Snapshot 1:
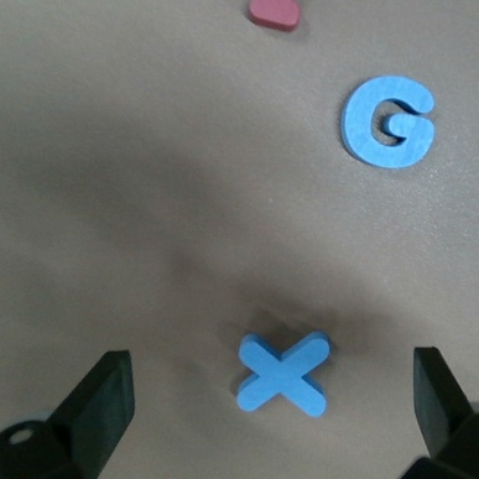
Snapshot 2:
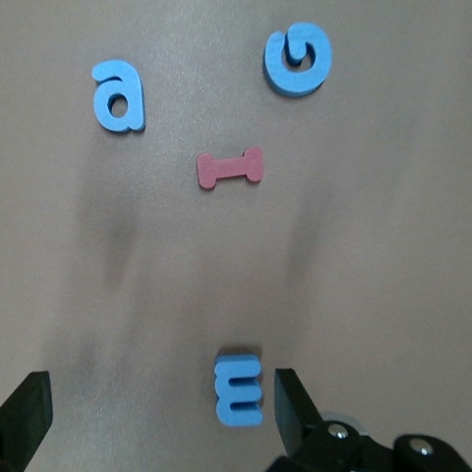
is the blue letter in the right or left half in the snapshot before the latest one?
right
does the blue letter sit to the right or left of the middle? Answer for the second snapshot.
left
